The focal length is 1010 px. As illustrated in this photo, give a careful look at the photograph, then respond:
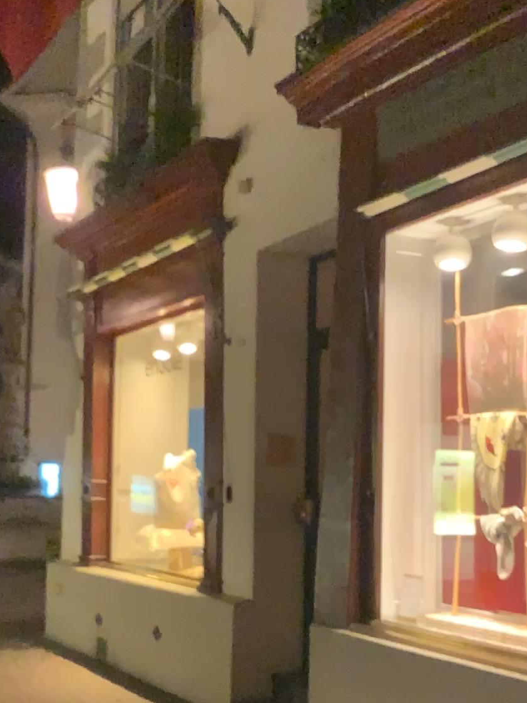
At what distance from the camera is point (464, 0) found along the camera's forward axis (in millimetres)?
4526

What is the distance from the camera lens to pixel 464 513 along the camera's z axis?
4.88 metres

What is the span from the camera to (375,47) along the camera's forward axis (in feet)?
16.8

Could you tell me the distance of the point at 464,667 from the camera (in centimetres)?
410

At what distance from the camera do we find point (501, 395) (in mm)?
4690

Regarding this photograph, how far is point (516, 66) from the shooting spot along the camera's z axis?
4.43m

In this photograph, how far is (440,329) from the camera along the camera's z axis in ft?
16.6
